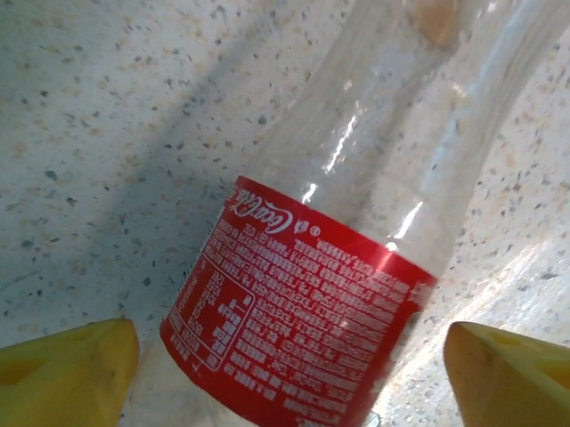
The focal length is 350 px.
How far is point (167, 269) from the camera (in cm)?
12.9
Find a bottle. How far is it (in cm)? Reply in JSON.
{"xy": [304, 295], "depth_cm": 7.0}
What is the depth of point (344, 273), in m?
0.071
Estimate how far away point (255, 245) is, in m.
0.072
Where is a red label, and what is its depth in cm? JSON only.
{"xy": [291, 311], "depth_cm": 6.9}
